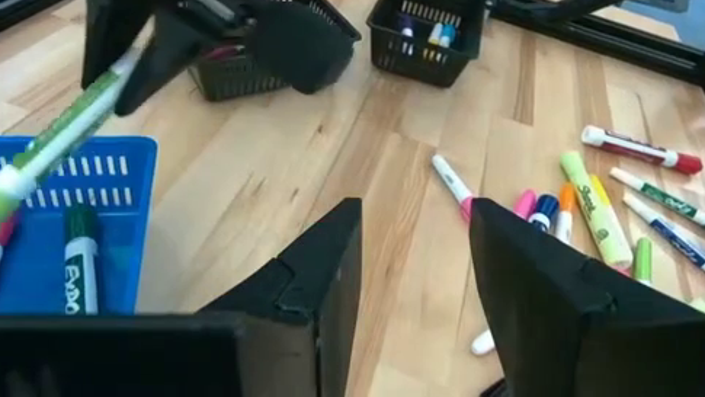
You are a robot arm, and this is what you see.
If the blue basket near [103, 178] were slid straight up to the top edge of the photo, would it still be in the right half?

no

Would a small leftward step of the gripper, as seen by the wrist camera, shrink its side-to-side gap to the red marker near [598, 137]?

no

If the photo were mistakenly rotated 180 degrees and then flipped top-to-bottom, which side of centre would the orange marker near [566, 199] be on, right or left?

left

